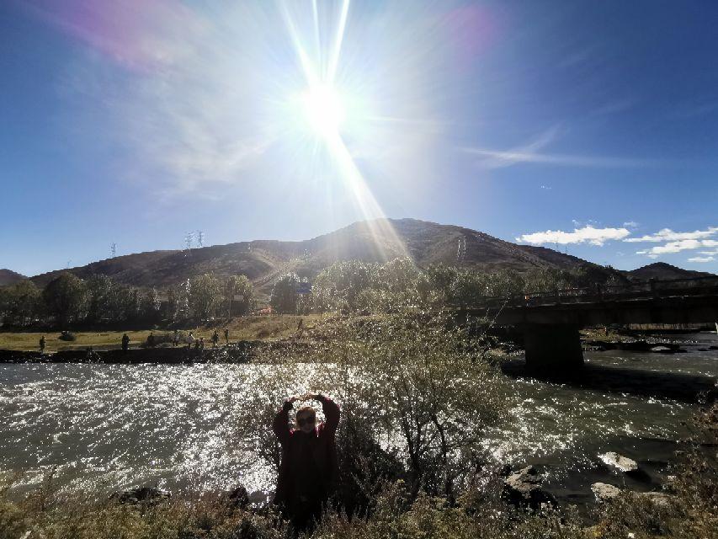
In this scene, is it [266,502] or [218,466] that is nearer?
[266,502]

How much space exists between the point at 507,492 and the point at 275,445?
747cm

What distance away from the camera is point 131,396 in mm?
33594

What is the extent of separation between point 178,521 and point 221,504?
88.5 inches

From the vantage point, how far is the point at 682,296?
31.2 m

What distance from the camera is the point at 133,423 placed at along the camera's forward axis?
2447cm

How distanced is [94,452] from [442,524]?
19.8 metres

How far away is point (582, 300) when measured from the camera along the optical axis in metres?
41.5

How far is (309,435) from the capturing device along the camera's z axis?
817 centimetres

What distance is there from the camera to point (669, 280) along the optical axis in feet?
98.8

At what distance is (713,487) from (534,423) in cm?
1325

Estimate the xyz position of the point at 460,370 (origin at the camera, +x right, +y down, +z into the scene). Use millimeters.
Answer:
(3050, 3012, 11953)

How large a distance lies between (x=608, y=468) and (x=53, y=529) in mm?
17840

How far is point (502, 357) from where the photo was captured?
16312 mm

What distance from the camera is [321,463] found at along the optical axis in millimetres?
8297

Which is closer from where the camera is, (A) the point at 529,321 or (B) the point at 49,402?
(B) the point at 49,402

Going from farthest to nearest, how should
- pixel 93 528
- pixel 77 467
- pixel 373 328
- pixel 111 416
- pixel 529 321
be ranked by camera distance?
pixel 529 321 → pixel 111 416 → pixel 77 467 → pixel 373 328 → pixel 93 528

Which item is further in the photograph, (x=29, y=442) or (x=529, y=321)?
(x=529, y=321)

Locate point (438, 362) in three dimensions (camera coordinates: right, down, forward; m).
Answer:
(2.36, 2.75, 11.80)

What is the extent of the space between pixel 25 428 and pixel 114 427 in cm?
526

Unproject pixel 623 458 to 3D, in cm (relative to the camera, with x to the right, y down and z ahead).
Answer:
(1082, 774, 1634)

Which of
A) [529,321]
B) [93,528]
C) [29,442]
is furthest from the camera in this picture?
[529,321]

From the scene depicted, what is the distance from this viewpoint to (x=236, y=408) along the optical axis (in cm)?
2655
